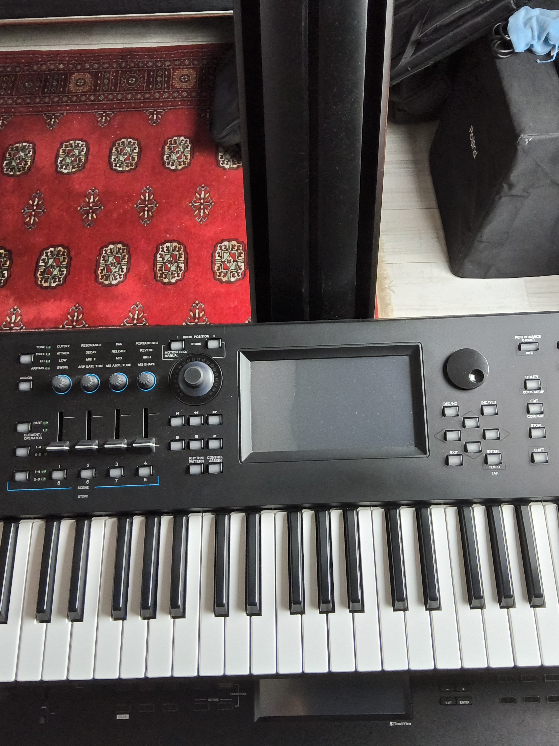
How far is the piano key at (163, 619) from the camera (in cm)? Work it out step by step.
Opposite edges: (164, 515), (159, 677)
Real size ≈ 15.3 cm
Size in pixels = √((164 − 159)² + (677 − 515)²) = 162 px
Focal length ≈ 720 px
Distance = focal length × real size ÷ size in pixels = 720 × 15.3 ÷ 162 = 68.0 cm
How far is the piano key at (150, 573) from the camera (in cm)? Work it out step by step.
Opposite edges: (152, 515), (148, 619)
Real size ≈ 9.8 cm
Size in pixels = √((152 − 148)² + (619 − 515)²) = 104 px
Distance = focal length × real size ÷ size in pixels = 720 × 9.8 ÷ 104 = 67.8 cm
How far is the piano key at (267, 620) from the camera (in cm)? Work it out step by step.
Opposite edges: (263, 511), (263, 674)
Real size ≈ 15.3 cm
Size in pixels = 674 − 511 = 163 px
Distance = focal length × real size ÷ size in pixels = 720 × 15.3 ÷ 163 = 67.6 cm
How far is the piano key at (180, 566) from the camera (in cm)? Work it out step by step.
Opposite edges: (181, 514), (177, 618)
Real size ≈ 9.8 cm
Size in pixels = √((181 − 177)² + (618 − 514)²) = 104 px
Distance = focal length × real size ÷ size in pixels = 720 × 9.8 ÷ 104 = 67.8 cm
